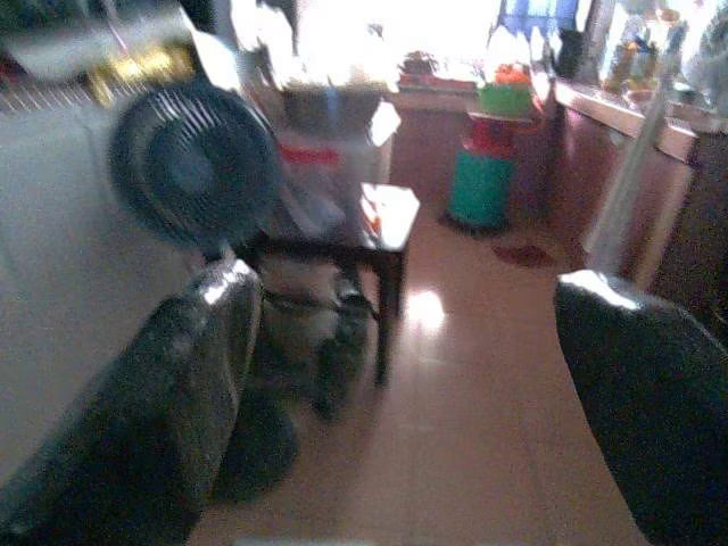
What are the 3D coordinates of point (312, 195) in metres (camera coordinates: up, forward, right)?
(0.154, 1.006, -0.112)

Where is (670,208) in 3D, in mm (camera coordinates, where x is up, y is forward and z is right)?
(150, 1208, 800)

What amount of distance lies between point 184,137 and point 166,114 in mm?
38

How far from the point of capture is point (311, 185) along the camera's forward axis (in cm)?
99.4

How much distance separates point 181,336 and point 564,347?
0.075 m

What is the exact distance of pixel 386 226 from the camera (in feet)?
3.758

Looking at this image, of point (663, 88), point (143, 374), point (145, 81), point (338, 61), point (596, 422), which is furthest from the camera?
point (663, 88)

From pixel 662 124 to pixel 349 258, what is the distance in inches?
37.00

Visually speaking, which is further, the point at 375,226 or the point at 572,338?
the point at 375,226

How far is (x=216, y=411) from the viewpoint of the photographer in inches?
3.03

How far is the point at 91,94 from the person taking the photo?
0.699 meters

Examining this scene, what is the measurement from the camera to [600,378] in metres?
0.083

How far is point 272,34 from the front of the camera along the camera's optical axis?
134.5 cm

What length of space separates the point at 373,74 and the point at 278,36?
22.51 inches

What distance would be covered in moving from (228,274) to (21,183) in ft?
2.158

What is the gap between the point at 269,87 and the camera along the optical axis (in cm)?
101.9

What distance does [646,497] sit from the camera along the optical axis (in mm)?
72

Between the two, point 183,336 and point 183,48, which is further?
point 183,48

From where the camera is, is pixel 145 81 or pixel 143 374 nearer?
pixel 143 374

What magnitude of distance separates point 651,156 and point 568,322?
4.795 feet

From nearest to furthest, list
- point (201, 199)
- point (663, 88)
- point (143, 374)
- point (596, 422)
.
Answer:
point (143, 374)
point (596, 422)
point (201, 199)
point (663, 88)

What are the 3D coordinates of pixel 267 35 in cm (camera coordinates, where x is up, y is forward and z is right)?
(64.7, 130.2, -27.0)

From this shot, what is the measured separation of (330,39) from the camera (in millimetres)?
1009
